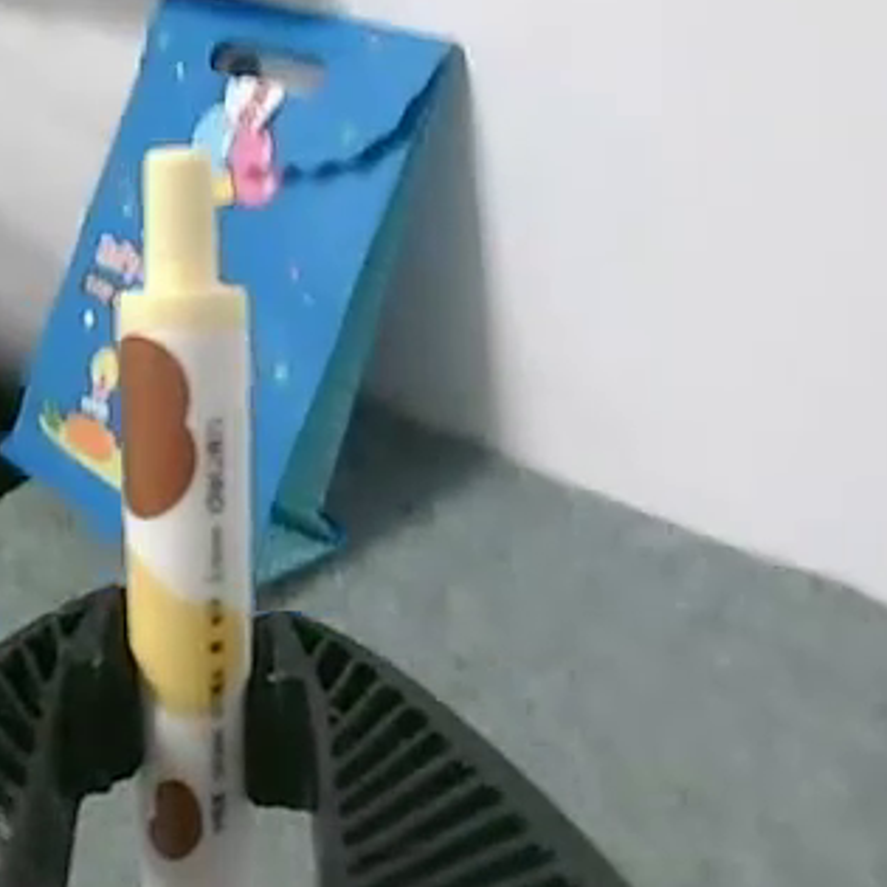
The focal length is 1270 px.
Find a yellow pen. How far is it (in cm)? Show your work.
Location: (178, 587)
Endpoints: (128, 606), (252, 602)
Apparent size = sqrt((252 - 128)^2 + (606 - 602)^2) = 124 px
Physical size: about 1.2 cm
Distance from the camera = focal length * physical size / apparent size = 1270 * 1.2 / 124 = 12.3 cm
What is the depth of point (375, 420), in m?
0.679
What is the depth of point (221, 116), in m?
0.609
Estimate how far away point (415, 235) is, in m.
0.608
